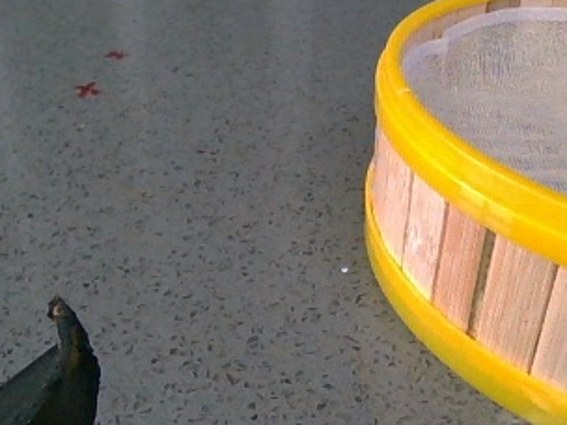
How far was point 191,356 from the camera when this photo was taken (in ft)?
0.730

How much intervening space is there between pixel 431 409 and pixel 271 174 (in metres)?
0.137

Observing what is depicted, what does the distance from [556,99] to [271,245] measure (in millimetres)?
140

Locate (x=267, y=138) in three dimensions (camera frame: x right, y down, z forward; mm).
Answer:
(-7, -34, 340)

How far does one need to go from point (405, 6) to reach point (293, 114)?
0.653ft

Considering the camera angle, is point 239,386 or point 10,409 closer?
point 10,409

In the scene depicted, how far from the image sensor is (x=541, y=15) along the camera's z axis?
0.325 meters

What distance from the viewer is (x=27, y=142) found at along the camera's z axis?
1.100ft

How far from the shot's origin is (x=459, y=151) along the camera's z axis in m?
0.191

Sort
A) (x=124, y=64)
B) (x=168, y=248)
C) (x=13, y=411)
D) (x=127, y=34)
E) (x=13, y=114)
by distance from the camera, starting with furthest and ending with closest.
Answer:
1. (x=127, y=34)
2. (x=124, y=64)
3. (x=13, y=114)
4. (x=168, y=248)
5. (x=13, y=411)

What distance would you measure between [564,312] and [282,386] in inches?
3.18

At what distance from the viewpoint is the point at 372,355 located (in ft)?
0.731

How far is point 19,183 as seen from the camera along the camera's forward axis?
1.002 feet

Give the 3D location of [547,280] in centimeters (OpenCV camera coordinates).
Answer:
(6.4, 1.7, 17.8)

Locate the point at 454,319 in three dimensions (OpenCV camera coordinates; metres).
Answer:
(0.049, 0.031, 0.210)

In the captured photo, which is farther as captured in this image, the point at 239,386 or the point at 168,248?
the point at 168,248

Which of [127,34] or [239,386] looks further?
[127,34]

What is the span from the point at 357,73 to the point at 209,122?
99 mm

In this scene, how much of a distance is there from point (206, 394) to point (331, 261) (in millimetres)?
72

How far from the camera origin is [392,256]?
0.234 m

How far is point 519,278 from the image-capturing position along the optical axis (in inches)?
7.25

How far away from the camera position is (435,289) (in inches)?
8.40

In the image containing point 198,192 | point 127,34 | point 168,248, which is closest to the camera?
point 168,248
